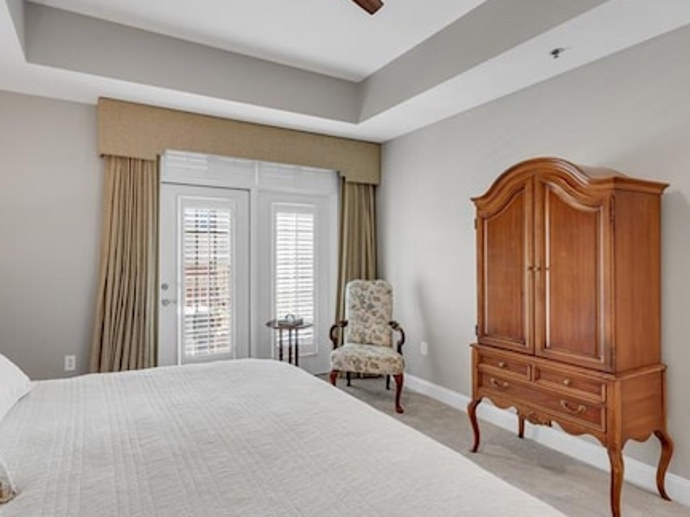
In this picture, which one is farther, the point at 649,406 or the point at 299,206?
the point at 299,206

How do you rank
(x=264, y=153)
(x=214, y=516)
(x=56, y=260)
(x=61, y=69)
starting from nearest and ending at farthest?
(x=214, y=516)
(x=61, y=69)
(x=56, y=260)
(x=264, y=153)

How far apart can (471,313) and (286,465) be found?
2.92m

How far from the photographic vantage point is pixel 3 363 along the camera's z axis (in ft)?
5.46

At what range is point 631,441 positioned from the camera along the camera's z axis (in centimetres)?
289

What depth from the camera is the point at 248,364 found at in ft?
7.50

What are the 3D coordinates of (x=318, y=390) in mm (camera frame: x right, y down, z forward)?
(-128, 581, 1936)

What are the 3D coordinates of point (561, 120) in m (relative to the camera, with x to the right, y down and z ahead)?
(1.48, -0.97, 3.25)

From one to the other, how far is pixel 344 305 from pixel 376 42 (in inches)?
101

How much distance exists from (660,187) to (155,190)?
3.49 metres

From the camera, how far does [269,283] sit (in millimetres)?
4354

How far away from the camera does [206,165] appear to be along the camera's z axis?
3880 millimetres

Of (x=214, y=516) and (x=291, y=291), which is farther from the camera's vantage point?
(x=291, y=291)

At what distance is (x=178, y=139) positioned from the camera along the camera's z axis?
357cm

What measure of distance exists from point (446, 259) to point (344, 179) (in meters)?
1.39

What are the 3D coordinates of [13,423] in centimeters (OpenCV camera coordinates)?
(-118, 59, 141)

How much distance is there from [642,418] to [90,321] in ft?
12.4

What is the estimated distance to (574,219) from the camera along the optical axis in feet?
8.64

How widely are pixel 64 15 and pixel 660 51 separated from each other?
3717mm

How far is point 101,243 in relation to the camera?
11.0 ft

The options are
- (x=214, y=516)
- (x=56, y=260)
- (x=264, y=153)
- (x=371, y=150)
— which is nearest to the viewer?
(x=214, y=516)

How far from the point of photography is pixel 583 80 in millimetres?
3115

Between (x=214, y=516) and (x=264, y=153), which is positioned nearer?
(x=214, y=516)
